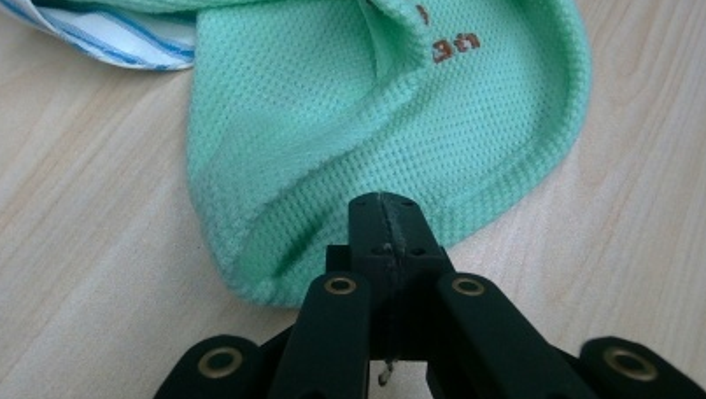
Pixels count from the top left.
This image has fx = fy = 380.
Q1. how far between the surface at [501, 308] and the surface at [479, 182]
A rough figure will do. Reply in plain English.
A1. In the real scene, the surface at [501, 308] and the surface at [479, 182] are separated by 68mm, point to point.

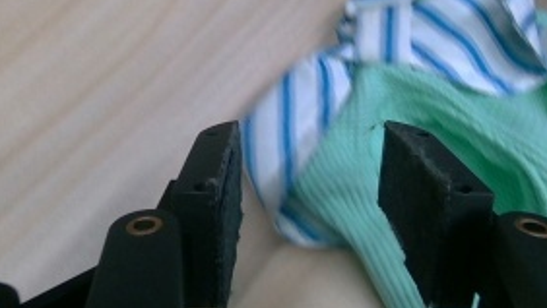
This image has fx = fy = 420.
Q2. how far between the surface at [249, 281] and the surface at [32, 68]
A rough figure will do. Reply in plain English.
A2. In the real scene, the surface at [249, 281] and the surface at [32, 68] are separated by 120mm, point to point.

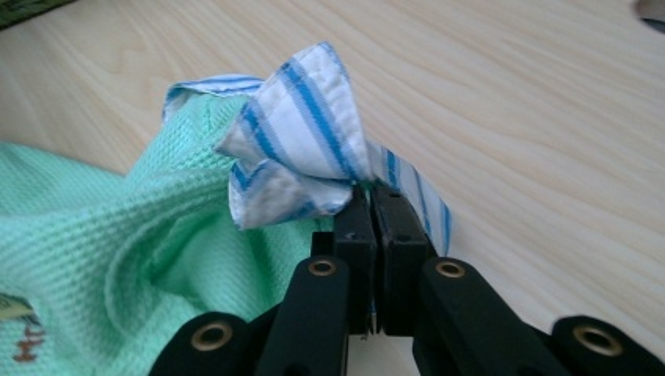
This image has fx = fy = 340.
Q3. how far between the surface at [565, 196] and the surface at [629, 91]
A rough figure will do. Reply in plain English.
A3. In the real scene, the surface at [565, 196] and the surface at [629, 91] are separated by 83mm, point to point.

